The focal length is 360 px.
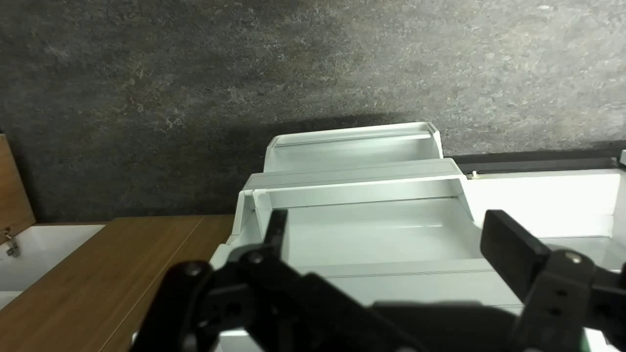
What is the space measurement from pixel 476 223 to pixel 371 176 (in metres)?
0.20

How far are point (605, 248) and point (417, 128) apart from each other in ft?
2.19

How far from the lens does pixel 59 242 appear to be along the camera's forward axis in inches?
56.23

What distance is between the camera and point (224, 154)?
1392mm

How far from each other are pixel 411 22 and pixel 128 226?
4.140 feet

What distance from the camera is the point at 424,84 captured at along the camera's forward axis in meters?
1.18

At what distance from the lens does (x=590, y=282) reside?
0.10 m

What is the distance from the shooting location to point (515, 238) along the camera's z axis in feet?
0.44

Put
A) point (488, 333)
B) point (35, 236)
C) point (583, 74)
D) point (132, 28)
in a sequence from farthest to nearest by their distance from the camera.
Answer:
1. point (35, 236)
2. point (132, 28)
3. point (583, 74)
4. point (488, 333)

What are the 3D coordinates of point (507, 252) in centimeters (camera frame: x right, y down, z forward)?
(7.5, 2.9, 13.8)

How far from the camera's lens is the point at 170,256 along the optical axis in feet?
3.84

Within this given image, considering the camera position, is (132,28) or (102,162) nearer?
(132,28)

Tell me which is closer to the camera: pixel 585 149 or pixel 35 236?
pixel 585 149

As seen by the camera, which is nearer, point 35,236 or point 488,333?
point 488,333

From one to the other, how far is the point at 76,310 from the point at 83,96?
80.5cm

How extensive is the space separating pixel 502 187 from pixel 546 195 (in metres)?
0.13

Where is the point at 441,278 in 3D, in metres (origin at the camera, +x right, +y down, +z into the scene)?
(0.124, 0.099, 0.349)

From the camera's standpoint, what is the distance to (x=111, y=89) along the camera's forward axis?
4.353 feet

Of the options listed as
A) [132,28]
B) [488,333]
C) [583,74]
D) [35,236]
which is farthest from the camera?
[35,236]

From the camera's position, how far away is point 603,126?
1119mm

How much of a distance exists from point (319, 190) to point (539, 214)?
74.6 centimetres

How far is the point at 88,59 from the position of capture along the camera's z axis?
4.231 ft

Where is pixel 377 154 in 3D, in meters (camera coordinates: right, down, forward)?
(0.183, -0.064, 1.023)
